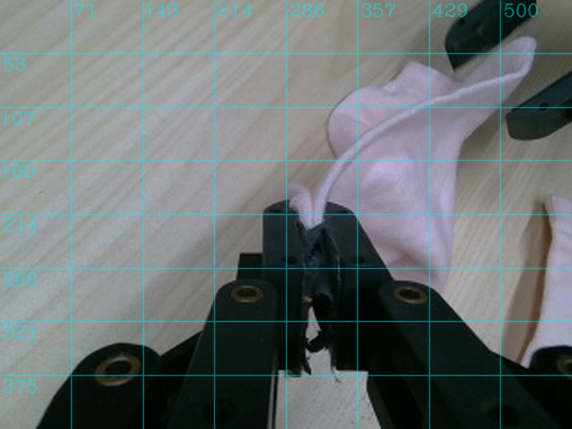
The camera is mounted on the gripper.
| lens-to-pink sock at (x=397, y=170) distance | 14 centimeters. |
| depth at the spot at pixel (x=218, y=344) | 6 centimeters. |
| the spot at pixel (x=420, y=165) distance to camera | 15 centimeters. |
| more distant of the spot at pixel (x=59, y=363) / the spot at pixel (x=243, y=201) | The spot at pixel (x=243, y=201). |
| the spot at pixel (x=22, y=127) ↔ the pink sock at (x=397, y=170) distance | 15 centimeters. |
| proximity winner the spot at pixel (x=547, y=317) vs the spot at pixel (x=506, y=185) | The spot at pixel (x=547, y=317). |
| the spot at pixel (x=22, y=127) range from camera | 15 centimeters. |
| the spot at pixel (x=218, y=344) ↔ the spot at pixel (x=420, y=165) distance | 12 centimeters. |
